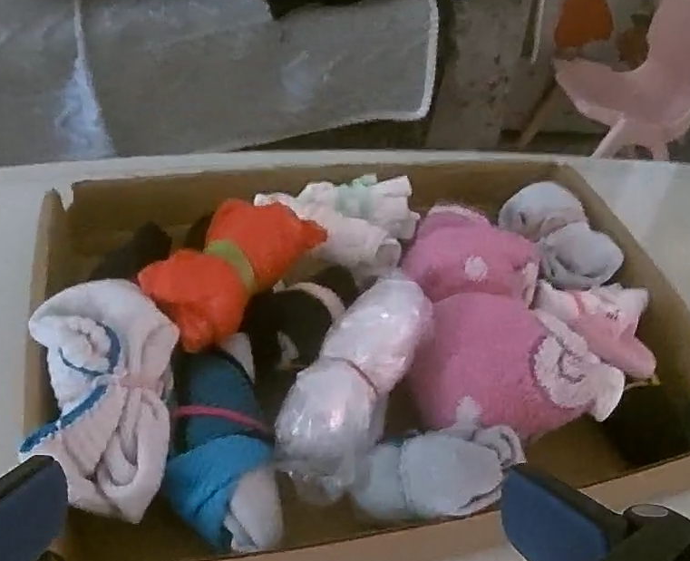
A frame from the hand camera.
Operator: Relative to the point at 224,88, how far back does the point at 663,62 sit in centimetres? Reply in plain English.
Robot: Subtracting the depth of the point at 224,88 from that of the point at 663,62 gives 23.6 centimeters.
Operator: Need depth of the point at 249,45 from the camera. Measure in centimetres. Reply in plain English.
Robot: The point at 249,45 appears at a camera distance of 101.0 centimeters.
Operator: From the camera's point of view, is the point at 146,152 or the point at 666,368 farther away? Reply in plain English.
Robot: Of the two, the point at 666,368 and the point at 146,152, the farther is the point at 146,152.
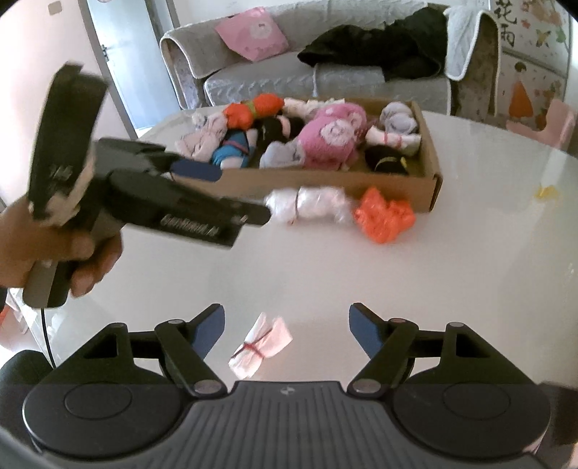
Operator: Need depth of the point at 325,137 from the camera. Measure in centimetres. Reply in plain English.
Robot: The point at 325,137 appears at a camera distance of 27.1 centimeters.
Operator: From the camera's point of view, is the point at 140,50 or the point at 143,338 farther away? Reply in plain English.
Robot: Of the two, the point at 143,338 and the point at 140,50, the farther is the point at 140,50.
